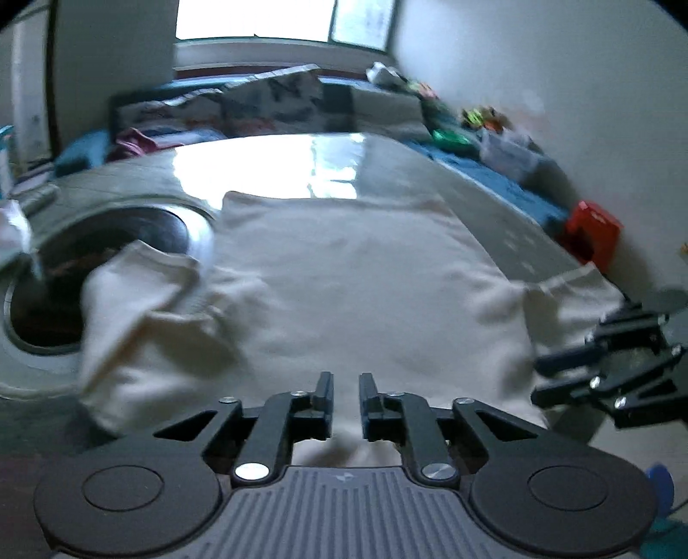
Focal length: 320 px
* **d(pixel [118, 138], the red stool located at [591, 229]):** 259 cm
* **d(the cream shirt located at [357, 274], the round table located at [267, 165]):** 31 cm
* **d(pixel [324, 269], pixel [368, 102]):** 221 cm
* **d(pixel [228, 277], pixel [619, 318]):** 32 cm
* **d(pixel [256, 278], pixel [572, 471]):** 25 cm
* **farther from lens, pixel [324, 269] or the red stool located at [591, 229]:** The red stool located at [591, 229]
